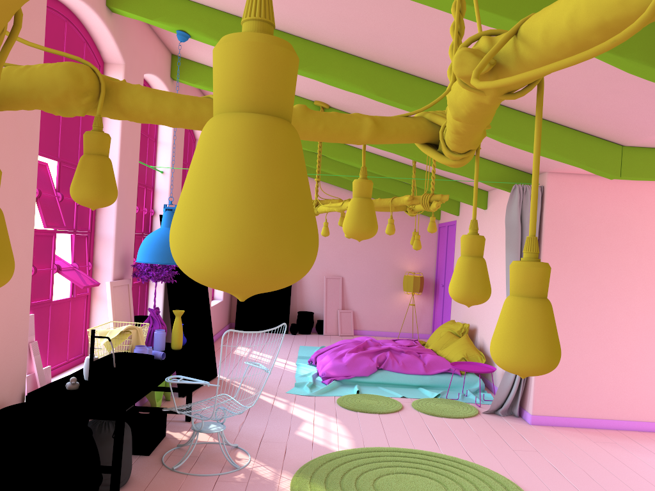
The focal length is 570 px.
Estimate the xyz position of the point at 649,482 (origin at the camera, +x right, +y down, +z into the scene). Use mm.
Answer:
(2861, 2047, 5039)

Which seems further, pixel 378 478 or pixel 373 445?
pixel 373 445

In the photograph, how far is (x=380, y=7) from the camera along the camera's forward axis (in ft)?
12.4

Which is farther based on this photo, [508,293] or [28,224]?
[508,293]

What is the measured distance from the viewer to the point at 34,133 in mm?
3778

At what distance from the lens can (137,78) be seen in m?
5.68

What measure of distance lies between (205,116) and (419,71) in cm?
369

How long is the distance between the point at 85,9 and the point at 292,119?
3990mm

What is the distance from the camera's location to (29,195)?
3.75 metres

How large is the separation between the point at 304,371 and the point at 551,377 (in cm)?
361

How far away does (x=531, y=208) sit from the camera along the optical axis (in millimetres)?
852

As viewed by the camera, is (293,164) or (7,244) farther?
(7,244)

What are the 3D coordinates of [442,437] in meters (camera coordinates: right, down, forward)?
(1.20, 1.94, 5.92)

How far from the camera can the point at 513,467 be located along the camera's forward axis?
17.0 feet

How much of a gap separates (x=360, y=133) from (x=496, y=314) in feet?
23.2

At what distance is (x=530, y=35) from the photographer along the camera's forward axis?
738 mm

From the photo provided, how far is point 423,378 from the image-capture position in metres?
8.00

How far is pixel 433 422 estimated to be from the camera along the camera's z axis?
6.44m

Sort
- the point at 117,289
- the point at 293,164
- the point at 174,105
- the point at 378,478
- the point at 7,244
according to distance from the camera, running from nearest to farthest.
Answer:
the point at 293,164, the point at 7,244, the point at 174,105, the point at 378,478, the point at 117,289

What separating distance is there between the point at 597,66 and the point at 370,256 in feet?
29.9

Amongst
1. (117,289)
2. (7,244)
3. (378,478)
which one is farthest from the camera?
(117,289)

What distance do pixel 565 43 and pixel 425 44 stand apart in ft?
12.1

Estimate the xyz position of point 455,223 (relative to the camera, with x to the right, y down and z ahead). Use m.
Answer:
(2.47, -0.55, 10.93)
